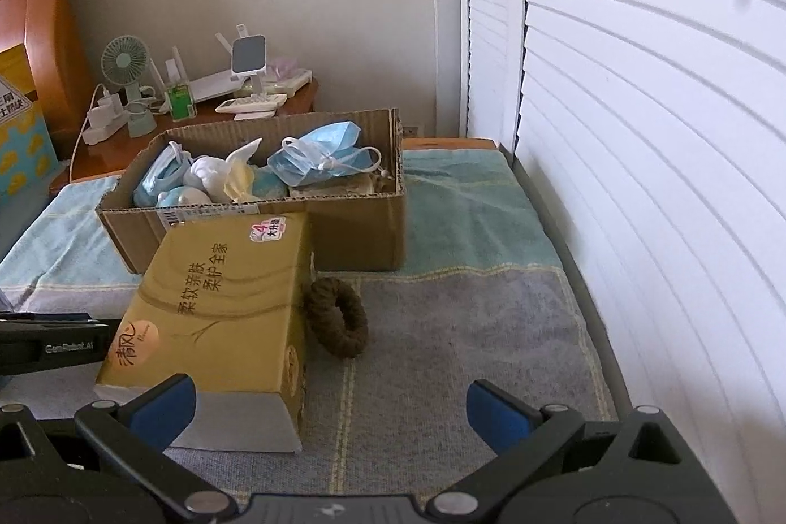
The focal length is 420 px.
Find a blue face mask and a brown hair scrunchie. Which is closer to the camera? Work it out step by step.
Blue face mask: pixel (326, 154), depth ~ 27.9 cm
Brown hair scrunchie: pixel (336, 315), depth ~ 24.9 cm
Compare the depths: 24.9 < 27.9
Closer: brown hair scrunchie
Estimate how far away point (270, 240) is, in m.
0.236
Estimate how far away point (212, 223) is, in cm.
25.7
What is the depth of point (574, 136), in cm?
27.1
